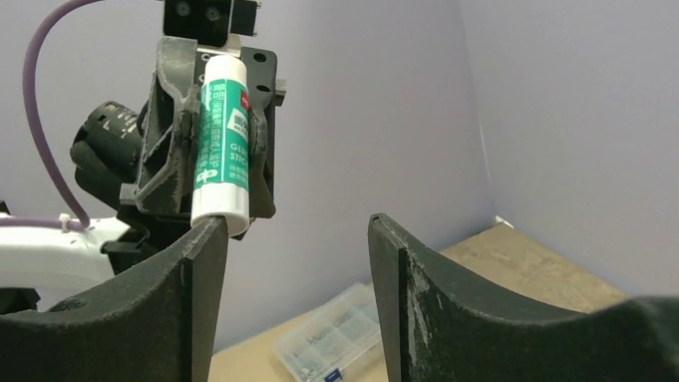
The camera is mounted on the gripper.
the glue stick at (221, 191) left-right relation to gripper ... left
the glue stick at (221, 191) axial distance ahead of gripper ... 1.4cm
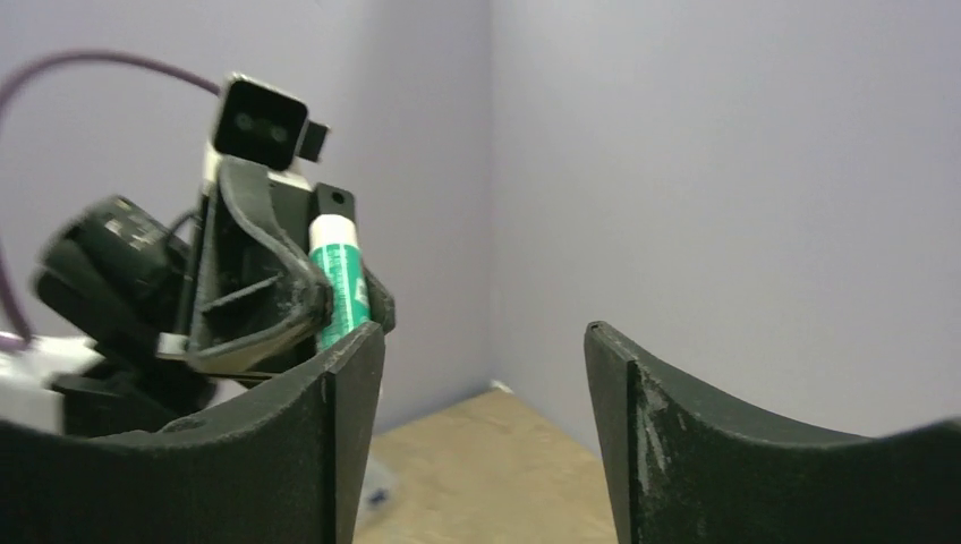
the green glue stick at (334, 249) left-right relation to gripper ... left
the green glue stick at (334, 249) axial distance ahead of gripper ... 5.1cm
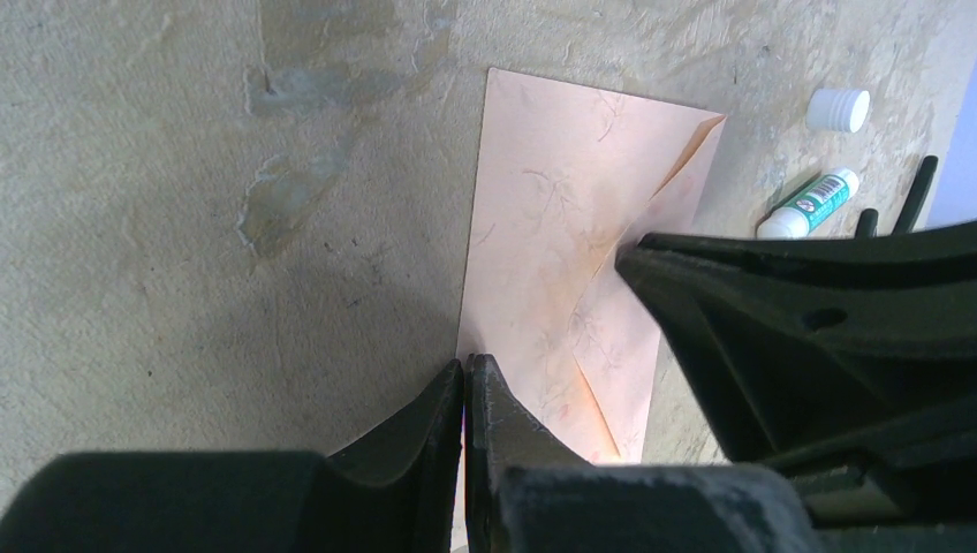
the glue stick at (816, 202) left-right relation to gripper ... right
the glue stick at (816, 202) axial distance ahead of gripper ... 11.8cm
